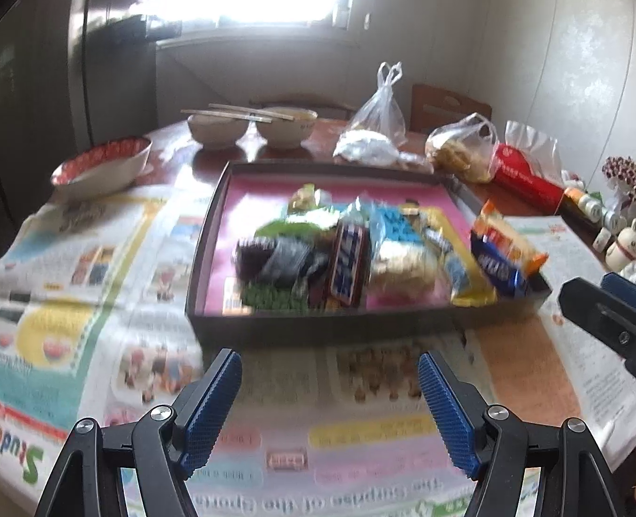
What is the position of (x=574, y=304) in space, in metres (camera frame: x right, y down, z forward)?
(0.108, 0.017, 0.086)

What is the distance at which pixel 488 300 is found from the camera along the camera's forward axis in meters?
0.183

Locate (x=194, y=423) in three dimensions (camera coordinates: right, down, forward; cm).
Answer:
(-3.5, 4.5, 6.6)

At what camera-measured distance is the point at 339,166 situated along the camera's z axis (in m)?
0.348

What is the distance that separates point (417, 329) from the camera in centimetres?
19.4

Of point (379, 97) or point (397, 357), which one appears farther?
point (379, 97)

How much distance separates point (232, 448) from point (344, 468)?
63mm

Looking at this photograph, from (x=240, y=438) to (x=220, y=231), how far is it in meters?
0.181

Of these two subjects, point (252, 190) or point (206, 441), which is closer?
point (206, 441)

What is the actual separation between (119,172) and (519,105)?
53.05 inches

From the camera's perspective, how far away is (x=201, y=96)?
43.14 inches

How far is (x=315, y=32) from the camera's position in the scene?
3.258 ft

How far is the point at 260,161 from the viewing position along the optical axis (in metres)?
0.328

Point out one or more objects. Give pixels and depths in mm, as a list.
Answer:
- pink-lined tray [207,236]: 225 mm

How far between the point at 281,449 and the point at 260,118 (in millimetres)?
443

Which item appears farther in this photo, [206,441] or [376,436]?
[376,436]

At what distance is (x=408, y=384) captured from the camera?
0.570 feet

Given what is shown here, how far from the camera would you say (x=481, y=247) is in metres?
0.217
